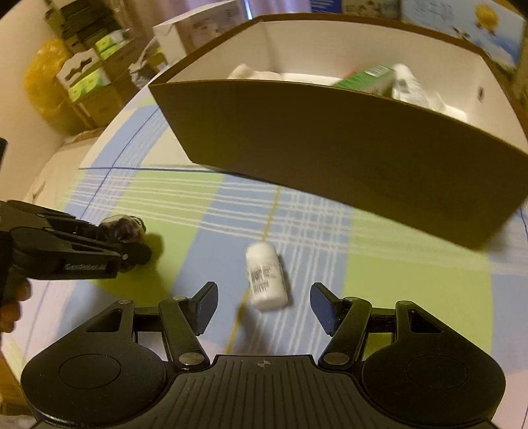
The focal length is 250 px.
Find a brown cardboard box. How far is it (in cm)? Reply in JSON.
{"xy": [451, 179], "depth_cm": 13.0}
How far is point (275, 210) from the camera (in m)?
0.238
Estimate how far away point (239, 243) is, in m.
0.227
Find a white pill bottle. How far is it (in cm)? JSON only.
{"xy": [264, 273], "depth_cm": 17.7}
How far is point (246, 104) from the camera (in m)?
0.169
